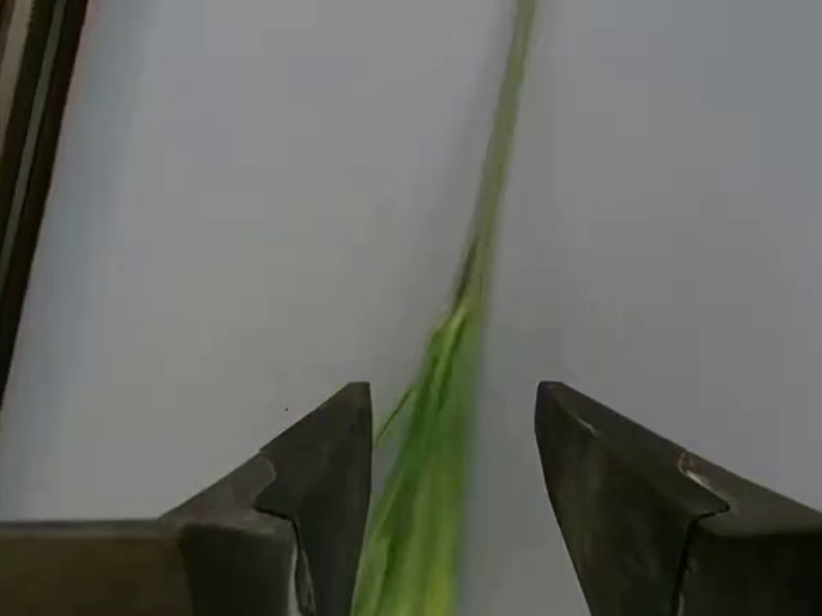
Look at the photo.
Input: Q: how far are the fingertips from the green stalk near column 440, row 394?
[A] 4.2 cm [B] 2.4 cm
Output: [A]
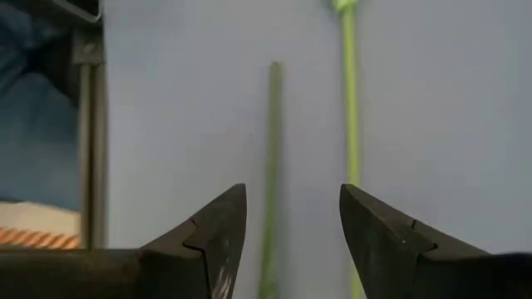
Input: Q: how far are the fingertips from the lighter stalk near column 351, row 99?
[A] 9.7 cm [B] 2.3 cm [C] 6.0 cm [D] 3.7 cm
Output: [C]
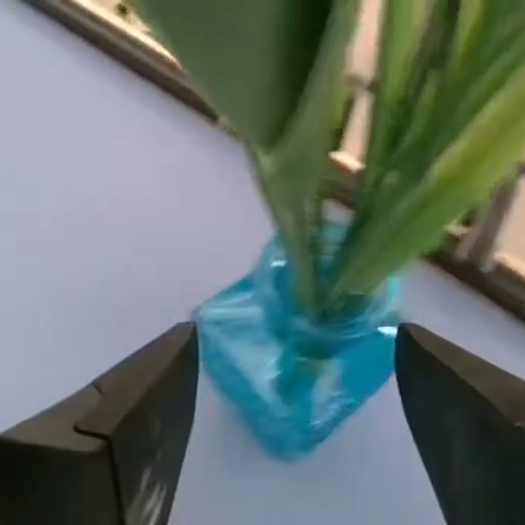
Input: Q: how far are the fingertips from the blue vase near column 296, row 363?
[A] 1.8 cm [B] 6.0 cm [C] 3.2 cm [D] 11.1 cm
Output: [B]
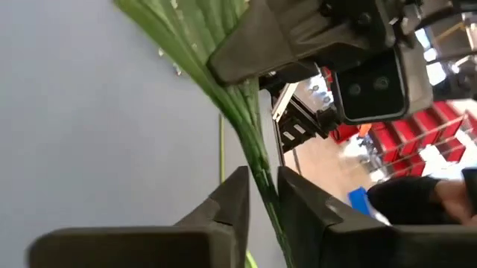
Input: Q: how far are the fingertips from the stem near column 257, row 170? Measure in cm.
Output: 0.9 cm
